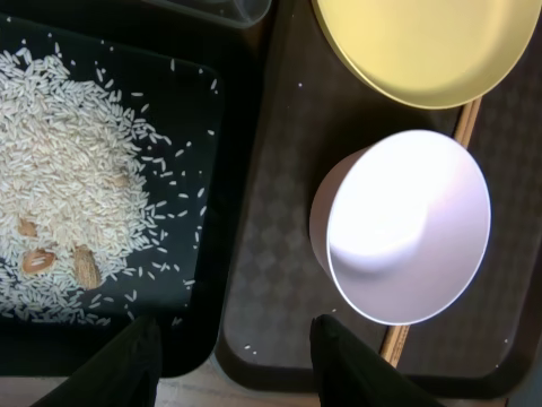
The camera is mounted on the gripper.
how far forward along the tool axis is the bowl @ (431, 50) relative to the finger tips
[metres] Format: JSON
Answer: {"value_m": 0.212}
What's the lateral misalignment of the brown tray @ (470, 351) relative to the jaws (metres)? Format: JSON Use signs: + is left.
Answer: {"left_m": -0.203}
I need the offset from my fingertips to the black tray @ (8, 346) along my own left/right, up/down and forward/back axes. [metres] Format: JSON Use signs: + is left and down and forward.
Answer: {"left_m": 0.120, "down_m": 0.082, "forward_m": 0.071}
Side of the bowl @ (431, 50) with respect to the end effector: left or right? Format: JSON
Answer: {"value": "right"}
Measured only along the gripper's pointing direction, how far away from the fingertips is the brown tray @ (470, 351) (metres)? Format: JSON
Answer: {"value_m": 0.153}
